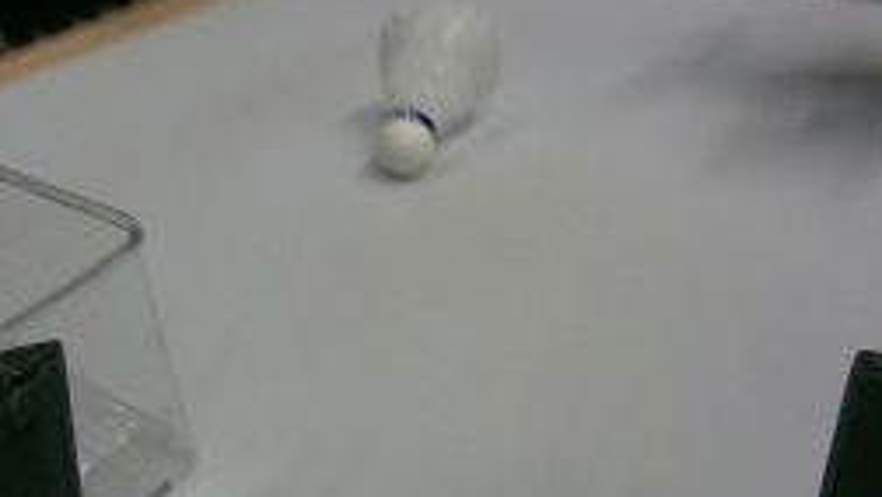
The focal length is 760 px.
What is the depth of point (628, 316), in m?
0.27
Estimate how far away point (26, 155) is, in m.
0.37
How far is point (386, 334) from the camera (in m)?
0.26
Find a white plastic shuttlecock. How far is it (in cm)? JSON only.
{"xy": [442, 47], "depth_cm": 34.7}
